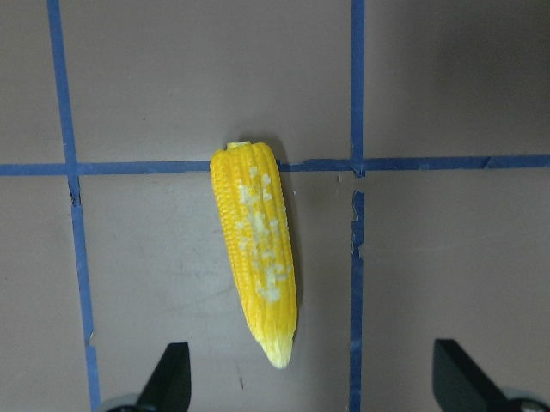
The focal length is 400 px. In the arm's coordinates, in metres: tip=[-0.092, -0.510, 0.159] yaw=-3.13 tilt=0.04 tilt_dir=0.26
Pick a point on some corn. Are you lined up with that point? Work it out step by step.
Corn: at (243, 171)
Going straight down, the gripper lands at: (302, 249)
Error right in the picture ≈ -0.041 m
Error up in the picture ≈ 0.068 m
Picture right, in the arm's axes = (cos(yaw), sin(yaw)) = (cos(-3.13), sin(-3.13)) = (-1.000, -0.012)
Picture up, in the arm's axes = (-sin(yaw), cos(yaw)) = (0.012, -1.000)
Move = error right × picture right + error up × picture up = -0.041 × (-1.000, -0.012) + 0.068 × (0.012, -1.000) = (0.042, -0.068) m
Goal = tip + move = (-0.092, -0.510) + (0.042, -0.068) = (-0.050, -0.578) m
Distance to move = √(0.042² + (-0.068)²) = 0.080 m
Lined up (within 0.02 m)? 0.080 ≥ 0.02, so no
